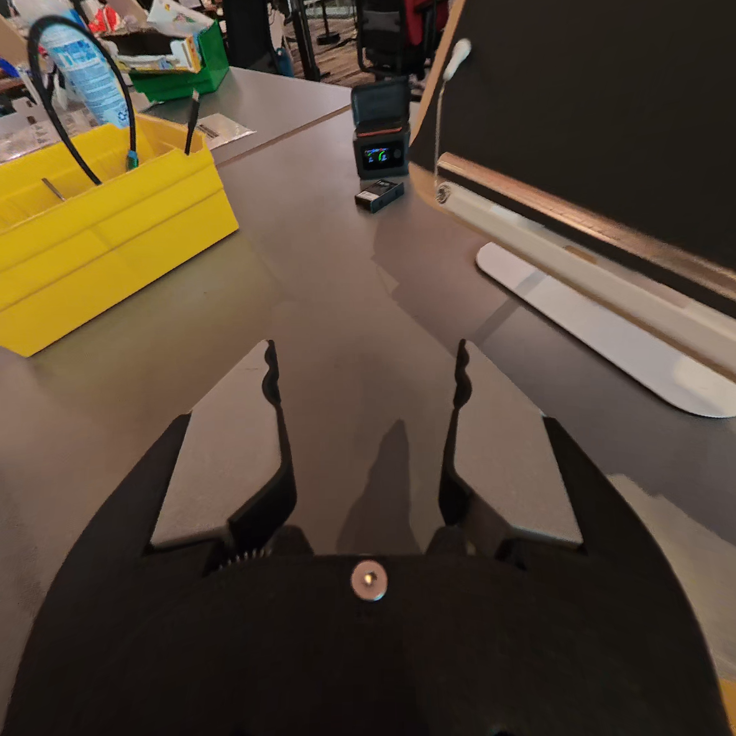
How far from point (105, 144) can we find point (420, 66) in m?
2.400

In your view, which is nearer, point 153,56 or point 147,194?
point 147,194

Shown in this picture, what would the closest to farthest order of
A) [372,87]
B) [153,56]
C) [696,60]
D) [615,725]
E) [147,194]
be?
[615,725] < [696,60] < [147,194] < [372,87] < [153,56]

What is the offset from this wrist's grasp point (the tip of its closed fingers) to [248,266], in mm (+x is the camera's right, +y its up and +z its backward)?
(-139, 104, -206)

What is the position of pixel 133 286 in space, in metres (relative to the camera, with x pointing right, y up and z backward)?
(-0.264, 0.092, -0.348)

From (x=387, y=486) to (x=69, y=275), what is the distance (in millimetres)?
360

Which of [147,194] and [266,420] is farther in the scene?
[147,194]

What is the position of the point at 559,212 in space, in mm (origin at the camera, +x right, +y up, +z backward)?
(107, 86, -172)

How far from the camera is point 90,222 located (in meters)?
0.289

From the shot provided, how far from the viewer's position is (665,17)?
0.133 metres

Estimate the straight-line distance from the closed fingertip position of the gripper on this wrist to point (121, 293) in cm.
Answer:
34.1

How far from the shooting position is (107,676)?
40mm

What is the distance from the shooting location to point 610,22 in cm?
14.7

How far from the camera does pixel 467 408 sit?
93 millimetres

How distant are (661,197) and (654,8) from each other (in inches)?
3.14

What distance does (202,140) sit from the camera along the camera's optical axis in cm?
32.3

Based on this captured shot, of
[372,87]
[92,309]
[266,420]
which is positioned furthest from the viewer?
[372,87]

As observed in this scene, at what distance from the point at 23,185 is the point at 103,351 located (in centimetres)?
26.7

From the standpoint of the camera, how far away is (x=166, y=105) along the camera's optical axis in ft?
2.735

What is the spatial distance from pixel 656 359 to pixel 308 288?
29.5cm

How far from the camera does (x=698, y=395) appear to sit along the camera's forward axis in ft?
0.653

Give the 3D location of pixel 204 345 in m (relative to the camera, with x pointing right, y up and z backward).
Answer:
(-0.156, 0.021, -0.294)

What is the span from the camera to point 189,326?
312 millimetres

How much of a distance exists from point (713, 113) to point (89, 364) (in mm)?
457

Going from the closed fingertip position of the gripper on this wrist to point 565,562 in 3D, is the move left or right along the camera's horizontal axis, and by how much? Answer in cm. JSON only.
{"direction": "right", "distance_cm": 3.6}

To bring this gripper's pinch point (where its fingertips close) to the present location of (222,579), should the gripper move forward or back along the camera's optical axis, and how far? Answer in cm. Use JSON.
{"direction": "back", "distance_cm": 10.3}

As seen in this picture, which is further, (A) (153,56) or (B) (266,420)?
(A) (153,56)
